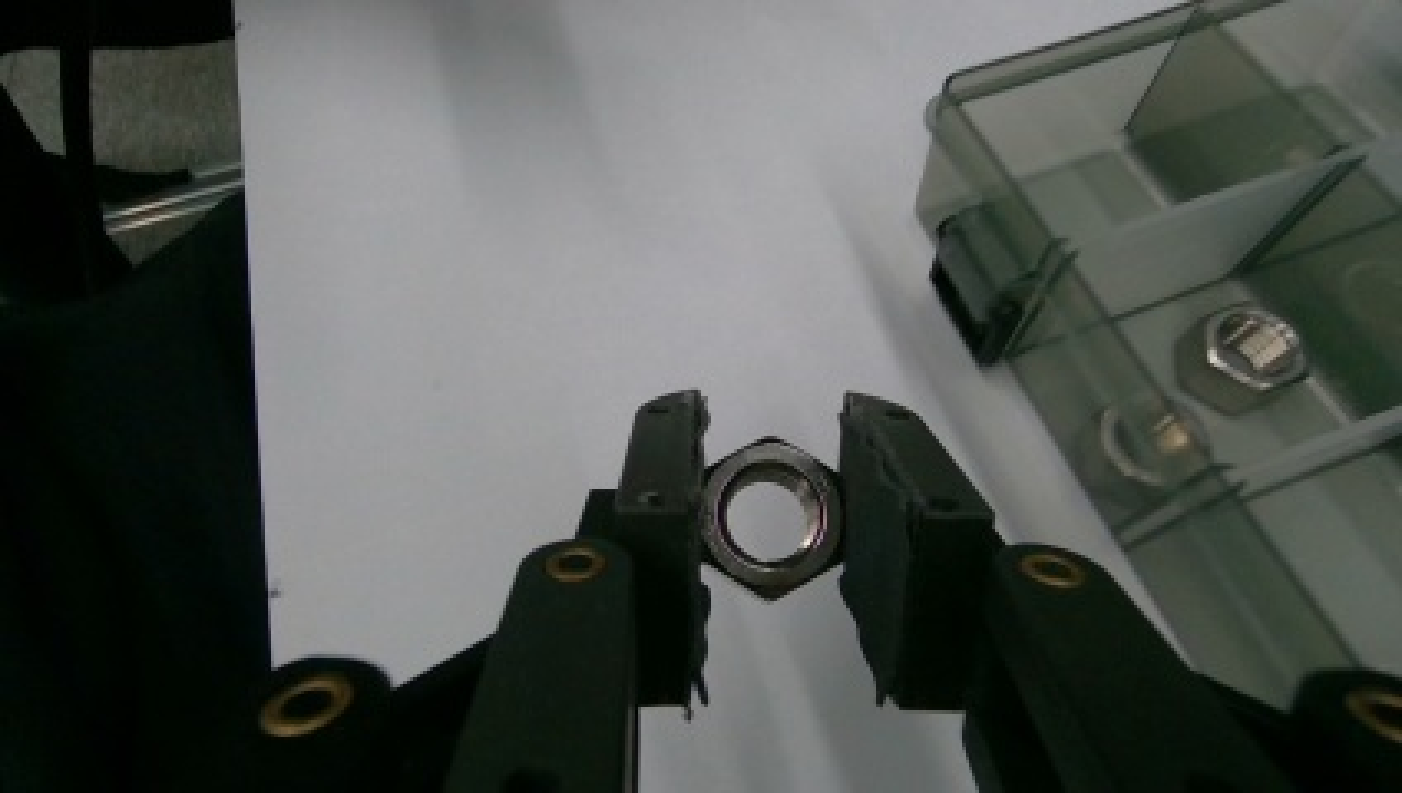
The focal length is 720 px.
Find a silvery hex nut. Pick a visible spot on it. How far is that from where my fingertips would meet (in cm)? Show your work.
Where the fingertips would meet: at (757, 438), depth ≈ 11.2 cm
Silvery hex nut: at (1238, 355), depth ≈ 16.1 cm
Ahead = object depth - fingertip depth = 16.1 - 11.2 = 4.9 cm
Right of the fingertips ≈ 11.2 cm
Down from the fingertips ≈ -1.6 cm
Distance = sqrt(ahead^2 + right^2 + down^2) = sqrt(4.9^2 + 11.2^2 + (-1.6)^2) = 12.3 cm
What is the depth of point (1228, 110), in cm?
16.0
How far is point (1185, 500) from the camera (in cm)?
12.0
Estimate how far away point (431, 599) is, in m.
0.155
